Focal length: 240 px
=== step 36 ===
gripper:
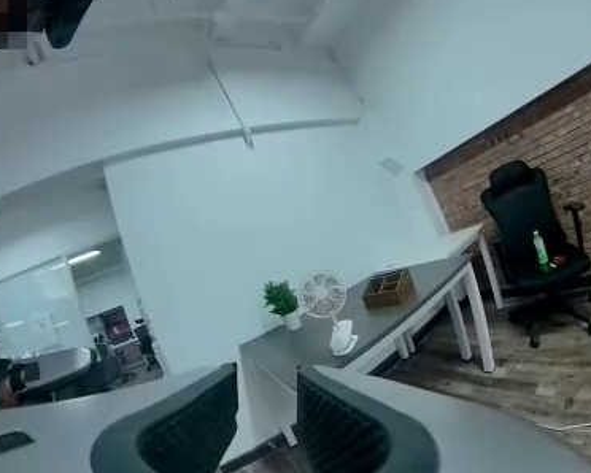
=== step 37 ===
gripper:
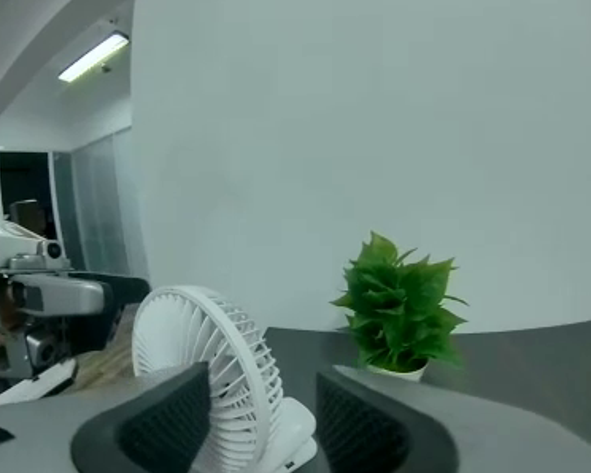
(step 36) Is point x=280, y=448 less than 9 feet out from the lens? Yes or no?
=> yes
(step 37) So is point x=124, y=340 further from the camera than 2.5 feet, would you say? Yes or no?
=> yes
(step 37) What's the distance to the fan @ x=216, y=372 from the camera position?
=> around 0.4 feet
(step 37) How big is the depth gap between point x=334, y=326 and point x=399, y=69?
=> around 0.5 feet
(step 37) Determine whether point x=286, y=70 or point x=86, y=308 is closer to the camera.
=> point x=86, y=308
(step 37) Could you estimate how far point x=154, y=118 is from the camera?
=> around 2.0 feet
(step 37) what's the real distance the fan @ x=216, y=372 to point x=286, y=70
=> around 2.1 feet
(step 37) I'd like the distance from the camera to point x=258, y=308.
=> around 2.2 feet
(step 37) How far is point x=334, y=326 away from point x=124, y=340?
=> around 7.2 feet
